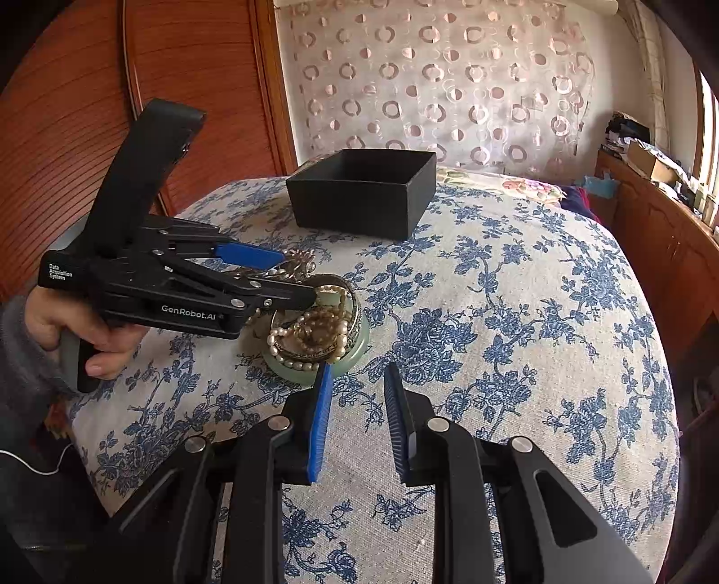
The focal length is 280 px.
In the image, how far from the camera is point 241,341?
0.602 ft

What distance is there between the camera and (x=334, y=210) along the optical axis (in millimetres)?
258

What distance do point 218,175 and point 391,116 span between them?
1.424m

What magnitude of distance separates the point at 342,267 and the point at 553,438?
19.9cm

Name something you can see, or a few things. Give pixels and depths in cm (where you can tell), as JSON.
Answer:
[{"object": "box", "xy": [364, 193], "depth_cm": 23.1}, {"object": "patterned curtain", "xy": [432, 76], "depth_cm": 140.9}, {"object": "jade bangle", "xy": [355, 355]}]

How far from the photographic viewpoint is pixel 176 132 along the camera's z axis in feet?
0.274

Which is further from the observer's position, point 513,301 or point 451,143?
point 451,143

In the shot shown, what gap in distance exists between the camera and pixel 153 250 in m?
0.121

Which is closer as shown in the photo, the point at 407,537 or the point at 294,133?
the point at 407,537

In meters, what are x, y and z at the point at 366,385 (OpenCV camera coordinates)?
(0.005, 0.046, 0.151)

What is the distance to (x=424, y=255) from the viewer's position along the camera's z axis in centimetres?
23.3

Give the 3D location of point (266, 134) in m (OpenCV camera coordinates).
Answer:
(-0.465, -0.862, 1.167)

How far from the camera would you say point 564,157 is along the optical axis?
4.510 ft

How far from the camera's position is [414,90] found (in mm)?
1529

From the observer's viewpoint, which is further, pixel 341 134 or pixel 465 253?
pixel 341 134

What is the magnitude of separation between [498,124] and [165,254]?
2.146 m

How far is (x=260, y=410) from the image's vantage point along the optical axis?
0.144m

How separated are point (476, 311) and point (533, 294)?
5.5cm
